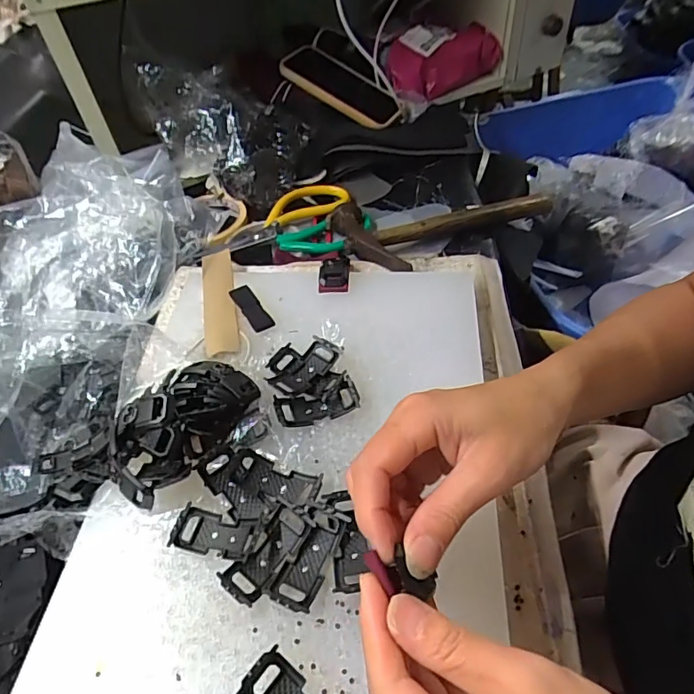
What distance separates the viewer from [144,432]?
13.38 inches

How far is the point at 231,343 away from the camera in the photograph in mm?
418

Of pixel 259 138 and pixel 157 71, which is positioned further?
pixel 259 138

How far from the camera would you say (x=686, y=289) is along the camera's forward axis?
36.6 centimetres

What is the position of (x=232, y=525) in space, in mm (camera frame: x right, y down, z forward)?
(-70, 110, 318)

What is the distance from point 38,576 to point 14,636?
39mm

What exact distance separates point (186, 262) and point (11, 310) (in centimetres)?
16.5

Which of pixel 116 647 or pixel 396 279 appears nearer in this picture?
pixel 116 647

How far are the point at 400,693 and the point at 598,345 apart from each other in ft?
0.720

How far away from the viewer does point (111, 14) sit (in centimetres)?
50.4

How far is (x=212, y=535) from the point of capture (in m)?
0.316

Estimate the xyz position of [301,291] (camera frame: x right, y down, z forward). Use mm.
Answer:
(-40, -48, 449)

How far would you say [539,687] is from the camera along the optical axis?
0.176 metres

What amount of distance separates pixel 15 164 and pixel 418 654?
56.7cm

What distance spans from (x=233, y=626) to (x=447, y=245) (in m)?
0.402

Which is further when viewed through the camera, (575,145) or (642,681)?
(575,145)

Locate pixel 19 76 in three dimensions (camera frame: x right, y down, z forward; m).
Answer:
(-0.469, -0.386, 0.741)

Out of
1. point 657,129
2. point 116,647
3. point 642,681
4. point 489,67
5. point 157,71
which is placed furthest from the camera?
point 657,129

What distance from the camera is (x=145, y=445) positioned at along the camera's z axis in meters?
0.341

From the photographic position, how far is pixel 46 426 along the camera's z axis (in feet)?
1.395

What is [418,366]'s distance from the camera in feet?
1.294

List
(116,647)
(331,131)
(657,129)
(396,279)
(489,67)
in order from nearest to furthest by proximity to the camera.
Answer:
(116,647), (396,279), (331,131), (489,67), (657,129)

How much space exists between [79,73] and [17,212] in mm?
209
